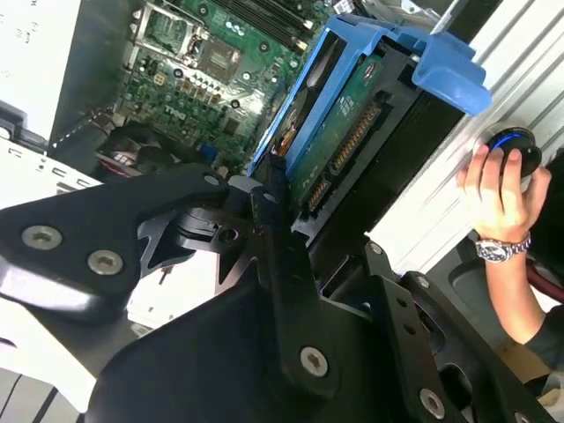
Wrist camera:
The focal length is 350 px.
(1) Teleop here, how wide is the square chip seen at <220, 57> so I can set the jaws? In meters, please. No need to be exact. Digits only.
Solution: 0.04
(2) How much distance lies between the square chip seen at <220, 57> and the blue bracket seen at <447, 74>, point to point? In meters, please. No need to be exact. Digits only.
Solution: 0.35
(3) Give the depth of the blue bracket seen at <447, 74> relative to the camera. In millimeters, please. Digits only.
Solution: 93
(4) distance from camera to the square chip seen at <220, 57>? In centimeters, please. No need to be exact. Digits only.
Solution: 40
